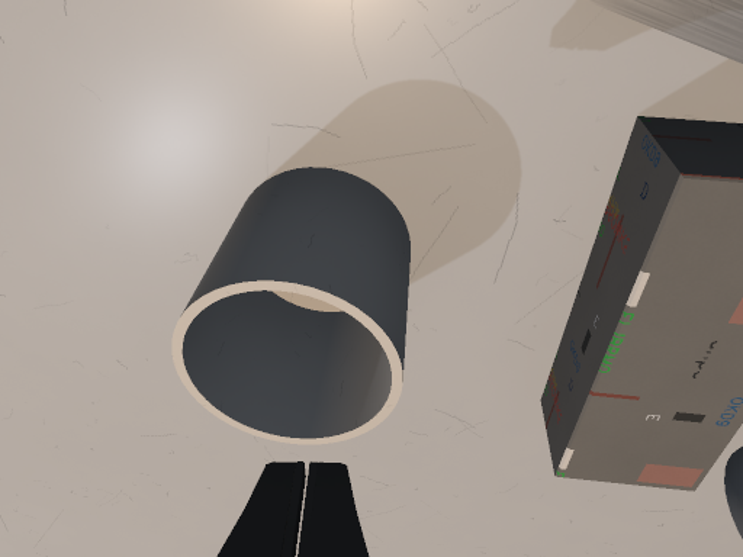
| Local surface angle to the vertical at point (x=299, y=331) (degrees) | 0 |
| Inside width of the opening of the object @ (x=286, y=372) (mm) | 59 |
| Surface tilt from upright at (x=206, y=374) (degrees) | 0 |
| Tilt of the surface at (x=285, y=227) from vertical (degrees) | 0 |
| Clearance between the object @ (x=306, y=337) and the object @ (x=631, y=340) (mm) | 62 |
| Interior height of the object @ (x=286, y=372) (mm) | 60 |
